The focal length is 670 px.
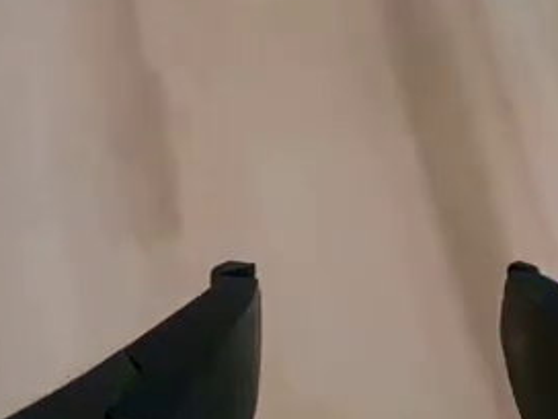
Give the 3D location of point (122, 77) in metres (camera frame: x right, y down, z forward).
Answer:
(-0.068, -0.058, 0.293)

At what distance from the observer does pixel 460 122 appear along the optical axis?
310 millimetres

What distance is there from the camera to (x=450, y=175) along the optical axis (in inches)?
11.88

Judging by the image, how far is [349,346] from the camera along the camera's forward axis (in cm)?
27.7

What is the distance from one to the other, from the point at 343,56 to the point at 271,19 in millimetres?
38

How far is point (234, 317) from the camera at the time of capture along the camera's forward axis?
0.09m

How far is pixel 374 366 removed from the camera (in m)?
0.28

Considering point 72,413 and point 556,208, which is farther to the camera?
point 556,208

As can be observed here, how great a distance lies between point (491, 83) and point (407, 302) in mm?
118

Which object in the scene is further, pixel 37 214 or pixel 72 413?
pixel 37 214

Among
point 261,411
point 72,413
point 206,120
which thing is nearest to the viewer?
point 72,413

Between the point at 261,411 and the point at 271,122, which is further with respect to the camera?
the point at 271,122

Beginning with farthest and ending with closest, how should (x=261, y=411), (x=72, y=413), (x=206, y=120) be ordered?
(x=206, y=120), (x=261, y=411), (x=72, y=413)

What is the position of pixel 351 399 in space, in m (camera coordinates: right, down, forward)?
(0.030, 0.077, 0.273)

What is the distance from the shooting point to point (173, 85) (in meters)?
0.29

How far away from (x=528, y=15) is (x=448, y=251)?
13.6cm

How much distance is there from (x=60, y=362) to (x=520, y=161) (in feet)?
0.72

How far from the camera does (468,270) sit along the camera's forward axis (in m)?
0.29

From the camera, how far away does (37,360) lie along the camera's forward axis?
10.27 inches

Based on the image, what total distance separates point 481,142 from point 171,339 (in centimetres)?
25.8

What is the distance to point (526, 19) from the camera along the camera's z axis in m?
0.33

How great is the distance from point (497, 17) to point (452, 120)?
0.07 meters

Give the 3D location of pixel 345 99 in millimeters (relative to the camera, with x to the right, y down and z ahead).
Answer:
(31, -51, 304)
